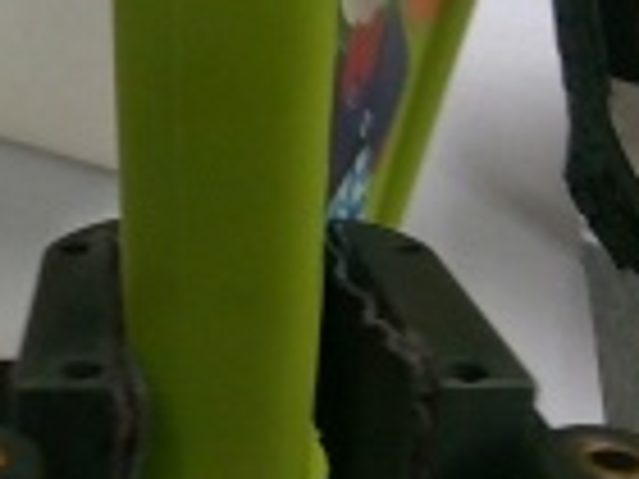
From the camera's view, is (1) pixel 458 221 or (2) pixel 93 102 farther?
(1) pixel 458 221

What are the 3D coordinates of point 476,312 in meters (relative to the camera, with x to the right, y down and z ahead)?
(0.013, 0.007, 0.092)

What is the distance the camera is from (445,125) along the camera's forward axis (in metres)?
0.376

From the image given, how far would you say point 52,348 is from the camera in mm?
81

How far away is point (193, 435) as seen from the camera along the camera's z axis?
82mm

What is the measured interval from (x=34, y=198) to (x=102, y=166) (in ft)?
0.080

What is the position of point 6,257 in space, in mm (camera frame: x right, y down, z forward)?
(-88, 5, 269)

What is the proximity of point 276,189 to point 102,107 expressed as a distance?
0.720 ft

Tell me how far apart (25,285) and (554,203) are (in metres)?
0.191

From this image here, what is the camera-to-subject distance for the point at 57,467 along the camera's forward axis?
7.7 centimetres

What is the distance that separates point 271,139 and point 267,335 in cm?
1.6

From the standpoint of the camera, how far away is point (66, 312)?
0.088 m

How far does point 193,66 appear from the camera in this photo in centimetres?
6.9

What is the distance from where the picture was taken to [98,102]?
282 mm

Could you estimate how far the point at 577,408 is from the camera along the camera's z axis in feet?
0.983

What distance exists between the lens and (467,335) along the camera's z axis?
0.286 feet

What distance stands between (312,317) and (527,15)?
39.3 centimetres

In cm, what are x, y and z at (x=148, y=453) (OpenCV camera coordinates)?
(-1.5, 1.8, 8.3)

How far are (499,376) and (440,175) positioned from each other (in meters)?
0.276
